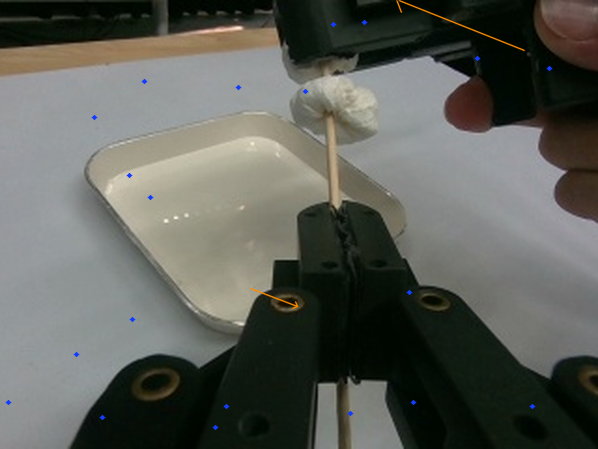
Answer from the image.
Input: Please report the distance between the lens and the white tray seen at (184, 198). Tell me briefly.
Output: Around 247 mm.
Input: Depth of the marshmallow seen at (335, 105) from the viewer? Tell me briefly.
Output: 129 mm, roughly.
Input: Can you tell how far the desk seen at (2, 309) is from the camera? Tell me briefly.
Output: Looks like 175 mm.
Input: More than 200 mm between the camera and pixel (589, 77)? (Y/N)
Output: N
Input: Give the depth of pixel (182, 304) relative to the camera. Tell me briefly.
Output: Somewhere near 195 mm.
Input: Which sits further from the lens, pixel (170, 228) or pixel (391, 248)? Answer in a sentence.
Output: The more distant is pixel (170, 228).
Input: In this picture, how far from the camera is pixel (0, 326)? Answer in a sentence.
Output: Its depth is about 169 mm.
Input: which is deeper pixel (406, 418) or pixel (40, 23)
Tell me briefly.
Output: Pixel (40, 23).
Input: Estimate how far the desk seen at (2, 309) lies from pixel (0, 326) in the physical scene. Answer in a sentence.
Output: The distance is about 9 mm.
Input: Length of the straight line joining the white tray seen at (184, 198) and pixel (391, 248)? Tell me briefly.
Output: Estimated: 185 mm.
